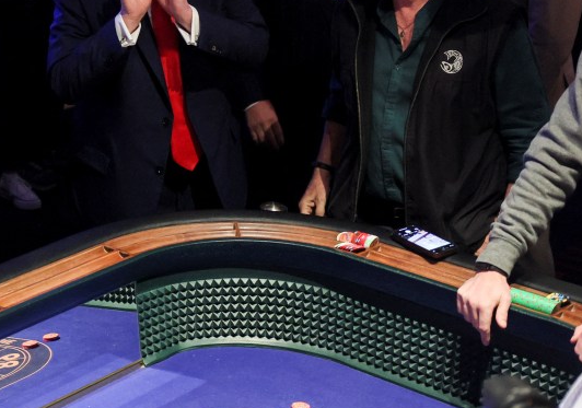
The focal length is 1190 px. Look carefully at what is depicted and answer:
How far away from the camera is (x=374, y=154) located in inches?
116

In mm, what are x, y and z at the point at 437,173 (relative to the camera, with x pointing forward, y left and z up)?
(2899, -356, 75)

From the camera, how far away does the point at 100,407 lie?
2.40 metres

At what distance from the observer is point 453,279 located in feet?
7.99

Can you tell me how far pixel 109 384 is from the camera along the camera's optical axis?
250cm

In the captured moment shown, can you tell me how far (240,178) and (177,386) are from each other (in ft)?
3.17

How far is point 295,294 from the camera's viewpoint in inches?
104

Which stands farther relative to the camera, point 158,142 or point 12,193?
point 12,193

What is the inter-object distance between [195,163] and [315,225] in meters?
0.66

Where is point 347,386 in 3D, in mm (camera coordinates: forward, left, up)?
(2481, -117, -379)

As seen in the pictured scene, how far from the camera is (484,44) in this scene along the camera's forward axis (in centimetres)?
287

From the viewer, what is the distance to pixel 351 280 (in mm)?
2575

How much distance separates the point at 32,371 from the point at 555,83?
7.48 feet

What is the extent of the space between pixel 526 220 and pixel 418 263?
26cm

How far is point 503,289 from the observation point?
2310 millimetres

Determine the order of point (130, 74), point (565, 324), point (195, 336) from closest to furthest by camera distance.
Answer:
1. point (565, 324)
2. point (195, 336)
3. point (130, 74)

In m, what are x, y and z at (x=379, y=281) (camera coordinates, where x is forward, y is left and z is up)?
(2.53, -0.19, -0.16)

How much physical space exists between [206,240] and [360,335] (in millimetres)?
402

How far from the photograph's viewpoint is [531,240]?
237 centimetres

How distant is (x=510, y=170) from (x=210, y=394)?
3.28 ft

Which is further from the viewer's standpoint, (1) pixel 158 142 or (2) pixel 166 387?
(1) pixel 158 142

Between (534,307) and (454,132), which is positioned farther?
(454,132)

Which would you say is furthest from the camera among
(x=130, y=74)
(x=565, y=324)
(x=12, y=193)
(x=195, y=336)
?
(x=12, y=193)
